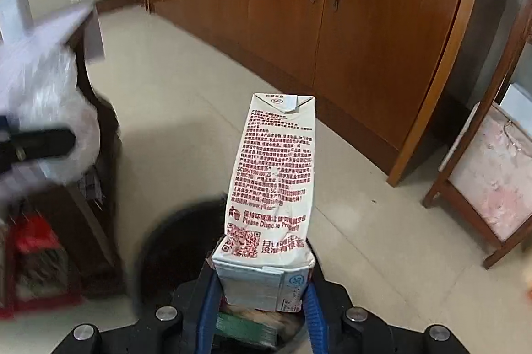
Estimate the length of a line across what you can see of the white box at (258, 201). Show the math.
Physical size ≈ 3.3 cm
Edges: (228, 200), (311, 204)
Apparent size = √((311 − 228)² + (204 − 200)²) = 83 px
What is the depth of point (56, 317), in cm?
45.5
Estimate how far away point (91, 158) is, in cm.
15.0
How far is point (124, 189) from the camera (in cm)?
70.3
